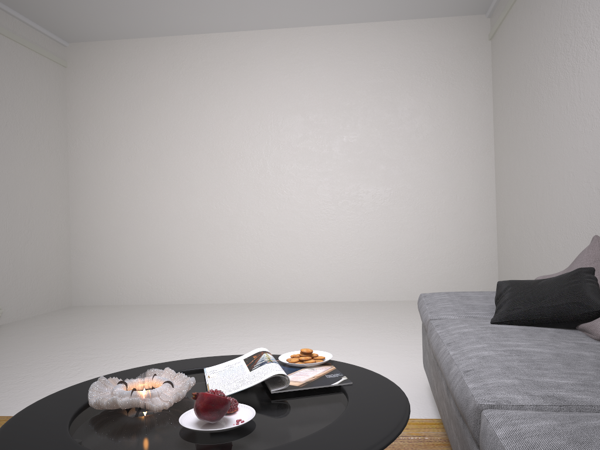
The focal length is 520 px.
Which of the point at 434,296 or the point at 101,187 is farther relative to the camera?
the point at 101,187

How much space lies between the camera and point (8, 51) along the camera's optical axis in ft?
17.6

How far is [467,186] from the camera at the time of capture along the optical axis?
5.88m

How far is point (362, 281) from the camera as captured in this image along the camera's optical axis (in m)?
6.00

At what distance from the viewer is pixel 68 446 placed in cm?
103

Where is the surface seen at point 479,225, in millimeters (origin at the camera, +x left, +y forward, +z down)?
(-1794, 5865, 3)

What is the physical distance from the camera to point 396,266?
235 inches

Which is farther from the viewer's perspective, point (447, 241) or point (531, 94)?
point (447, 241)

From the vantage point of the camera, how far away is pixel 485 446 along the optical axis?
3.61 ft

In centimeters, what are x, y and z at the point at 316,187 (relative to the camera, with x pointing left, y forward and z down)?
(5, 605, -44)

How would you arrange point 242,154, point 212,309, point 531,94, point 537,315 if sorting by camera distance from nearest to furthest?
1. point 537,315
2. point 531,94
3. point 212,309
4. point 242,154

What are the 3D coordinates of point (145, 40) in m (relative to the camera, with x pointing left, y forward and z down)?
(2.12, 6.26, -2.23)

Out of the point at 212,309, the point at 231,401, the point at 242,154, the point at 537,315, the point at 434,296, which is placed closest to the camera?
the point at 231,401

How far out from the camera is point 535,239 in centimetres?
447

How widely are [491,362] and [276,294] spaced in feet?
15.4

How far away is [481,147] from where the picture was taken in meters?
5.86

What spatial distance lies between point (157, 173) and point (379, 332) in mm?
3501

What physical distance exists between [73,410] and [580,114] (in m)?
3.40

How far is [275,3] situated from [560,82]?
9.97 feet

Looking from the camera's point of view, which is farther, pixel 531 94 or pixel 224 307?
pixel 224 307

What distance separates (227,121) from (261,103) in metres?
0.46

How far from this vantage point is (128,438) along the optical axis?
1080 mm

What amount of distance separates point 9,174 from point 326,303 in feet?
11.8
